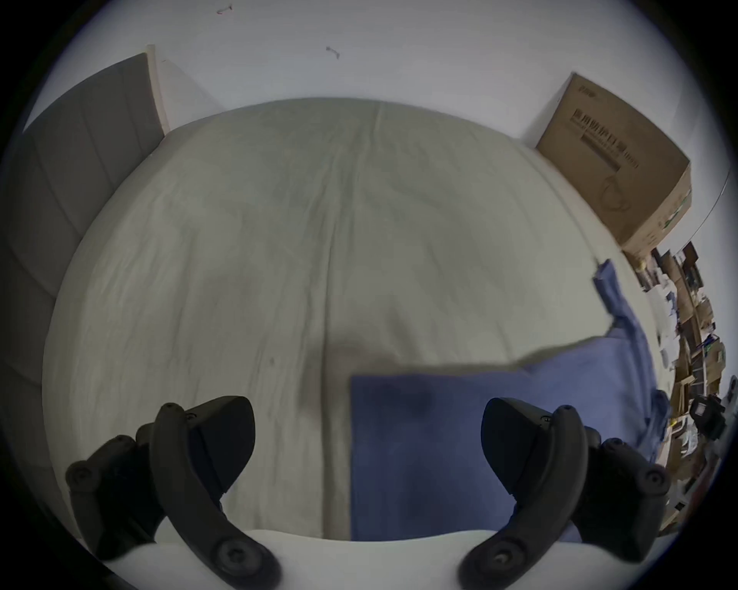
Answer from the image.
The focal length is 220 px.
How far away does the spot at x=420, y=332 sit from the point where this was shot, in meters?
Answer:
0.163 m
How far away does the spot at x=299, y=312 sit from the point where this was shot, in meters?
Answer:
0.158 m
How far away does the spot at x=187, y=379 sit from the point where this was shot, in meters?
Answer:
0.119 m
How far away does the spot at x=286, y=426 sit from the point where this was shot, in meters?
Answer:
0.119 m
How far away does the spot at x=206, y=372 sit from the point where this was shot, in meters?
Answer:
0.125 m
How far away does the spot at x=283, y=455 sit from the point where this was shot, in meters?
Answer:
0.109 m
